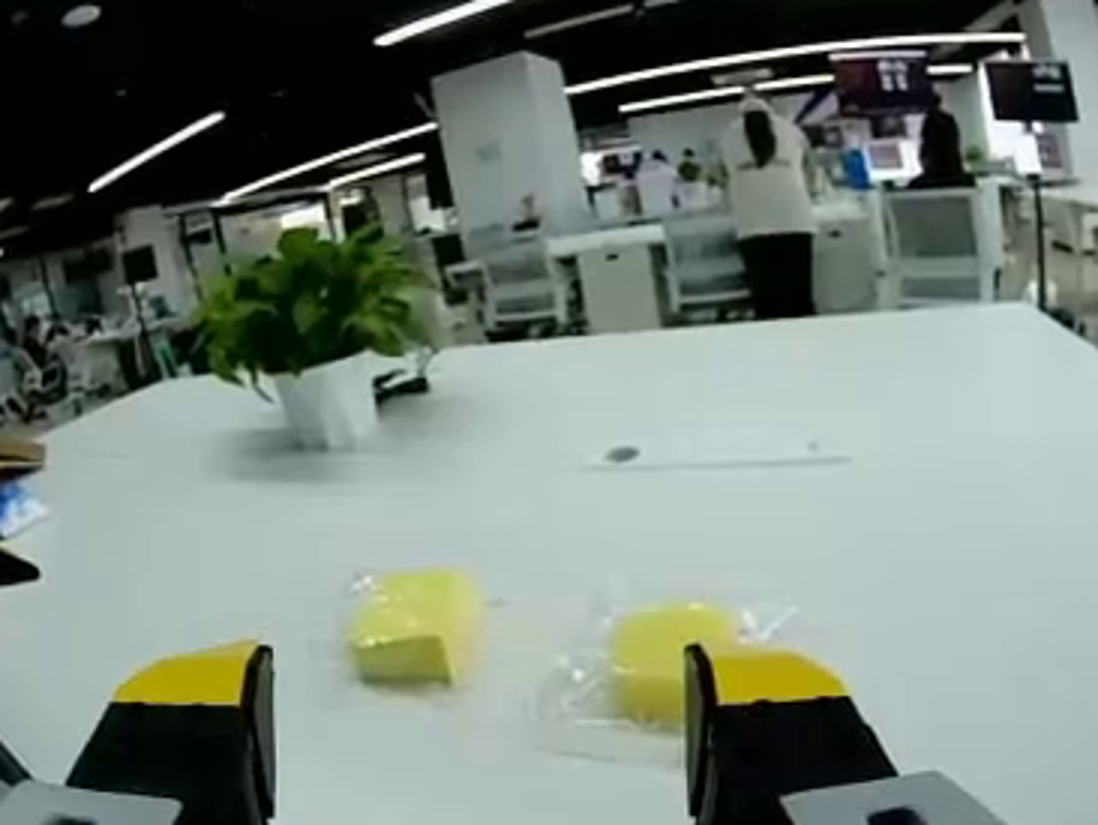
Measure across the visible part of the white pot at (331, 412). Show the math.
Real size ≈ 13.7 cm
Edge pixels: (287, 419), (374, 396)
Apparent size = sqrt((374 - 287)^2 + (419 - 396)^2) = 90 px
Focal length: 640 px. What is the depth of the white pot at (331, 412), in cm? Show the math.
Distance = focal length * real size / apparent size = 640 * 13.7 / 90 = 97.4 cm
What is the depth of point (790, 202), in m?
2.513
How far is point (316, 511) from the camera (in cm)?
72.0
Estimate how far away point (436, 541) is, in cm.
59.5
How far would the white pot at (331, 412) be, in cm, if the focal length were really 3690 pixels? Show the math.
Distance = focal length * real size / apparent size = 3690 * 13.7 / 90 = 561.7 cm
